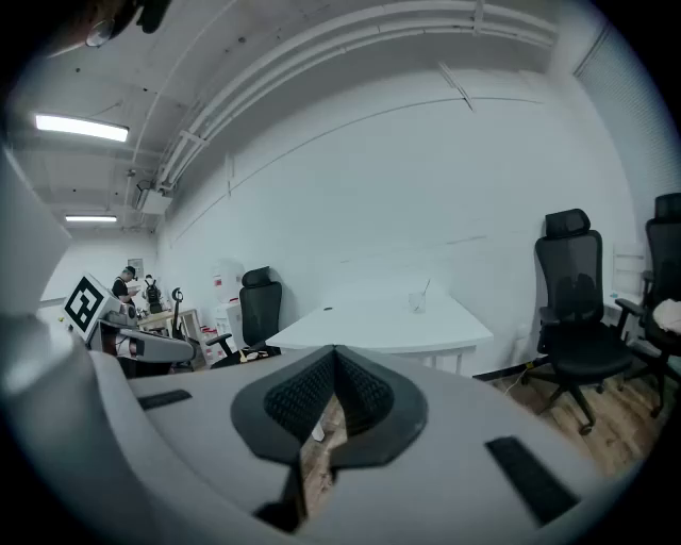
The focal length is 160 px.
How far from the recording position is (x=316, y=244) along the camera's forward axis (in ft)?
4.039

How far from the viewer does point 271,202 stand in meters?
1.360

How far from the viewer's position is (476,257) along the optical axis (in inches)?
33.34

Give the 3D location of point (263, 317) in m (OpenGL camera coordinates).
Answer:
(-0.665, -0.431, -1.300)

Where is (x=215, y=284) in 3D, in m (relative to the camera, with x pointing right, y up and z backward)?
(-1.258, -0.165, -1.397)

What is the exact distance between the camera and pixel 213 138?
168.0 centimetres

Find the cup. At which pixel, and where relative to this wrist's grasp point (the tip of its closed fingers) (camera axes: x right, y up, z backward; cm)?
(416, 302), offset (38.7, -11.6, -63.1)

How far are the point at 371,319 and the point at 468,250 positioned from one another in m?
0.766

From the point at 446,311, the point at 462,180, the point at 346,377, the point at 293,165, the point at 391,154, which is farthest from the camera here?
the point at 293,165

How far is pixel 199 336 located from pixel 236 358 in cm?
147.0

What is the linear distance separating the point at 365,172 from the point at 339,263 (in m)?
0.686

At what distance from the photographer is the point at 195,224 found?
195.3 centimetres

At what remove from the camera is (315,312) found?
1.075 m

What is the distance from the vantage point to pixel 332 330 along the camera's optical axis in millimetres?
718

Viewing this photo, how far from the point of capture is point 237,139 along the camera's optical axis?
150.9 cm

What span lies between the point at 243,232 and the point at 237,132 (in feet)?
4.688

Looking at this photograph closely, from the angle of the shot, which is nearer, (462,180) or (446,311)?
(446,311)

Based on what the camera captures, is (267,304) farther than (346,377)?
Yes
